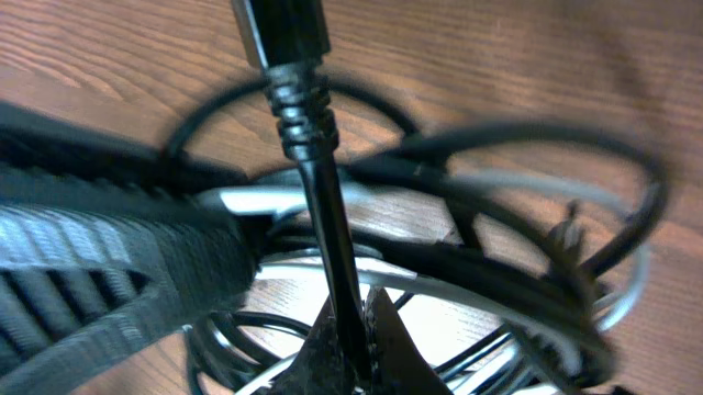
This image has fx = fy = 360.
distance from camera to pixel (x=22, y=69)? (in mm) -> 392 mm
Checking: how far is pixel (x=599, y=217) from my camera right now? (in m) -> 0.223 m
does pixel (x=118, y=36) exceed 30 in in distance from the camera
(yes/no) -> no
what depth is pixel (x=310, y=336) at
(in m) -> 0.069 m
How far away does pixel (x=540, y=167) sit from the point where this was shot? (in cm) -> 23.1 cm
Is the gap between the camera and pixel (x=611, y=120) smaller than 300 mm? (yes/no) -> yes
